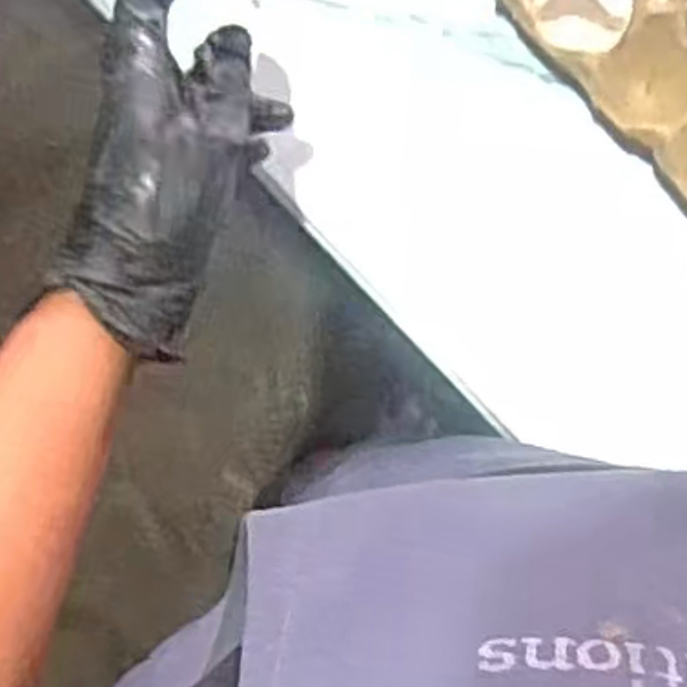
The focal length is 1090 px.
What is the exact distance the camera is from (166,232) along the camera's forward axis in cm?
40.4

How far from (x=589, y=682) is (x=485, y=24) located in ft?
1.489

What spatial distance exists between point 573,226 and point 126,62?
0.275 meters

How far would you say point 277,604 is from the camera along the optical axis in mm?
195

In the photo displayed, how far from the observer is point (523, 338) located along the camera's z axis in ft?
2.023

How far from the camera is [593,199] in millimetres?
592

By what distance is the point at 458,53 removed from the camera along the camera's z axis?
1.869 ft

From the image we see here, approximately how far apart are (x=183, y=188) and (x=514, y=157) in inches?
9.63

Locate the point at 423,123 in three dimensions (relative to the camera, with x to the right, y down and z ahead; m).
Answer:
(0.044, -0.119, 0.583)

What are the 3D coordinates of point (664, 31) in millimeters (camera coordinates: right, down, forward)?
(151, -147, 502)

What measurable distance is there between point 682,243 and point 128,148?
31.6 centimetres

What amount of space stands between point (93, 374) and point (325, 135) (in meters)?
0.233

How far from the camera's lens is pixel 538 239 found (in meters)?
0.602

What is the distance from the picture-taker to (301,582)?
0.200 meters

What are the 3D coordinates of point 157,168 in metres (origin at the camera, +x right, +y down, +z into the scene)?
(-0.069, -0.065, 0.408)

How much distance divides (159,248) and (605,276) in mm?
292

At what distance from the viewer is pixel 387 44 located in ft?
1.852

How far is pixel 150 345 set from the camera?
40.6 centimetres
